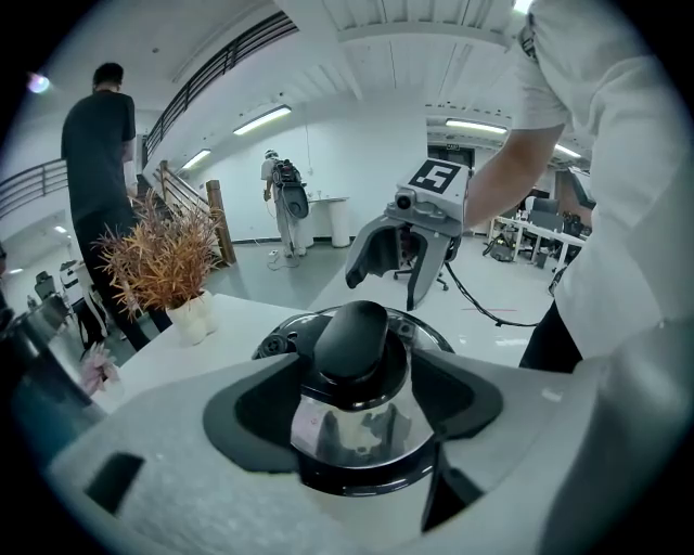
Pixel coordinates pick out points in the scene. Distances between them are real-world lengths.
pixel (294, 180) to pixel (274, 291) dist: 4.4 feet.
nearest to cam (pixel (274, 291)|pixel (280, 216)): Pixel (274, 291).
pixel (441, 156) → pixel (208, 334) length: 18.2 feet.
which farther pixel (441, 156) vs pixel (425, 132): Pixel (441, 156).
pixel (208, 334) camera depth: 0.8 feet.
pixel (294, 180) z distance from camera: 5.8 feet.
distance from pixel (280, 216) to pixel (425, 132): 8.1 feet.
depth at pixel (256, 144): 8.2 feet.
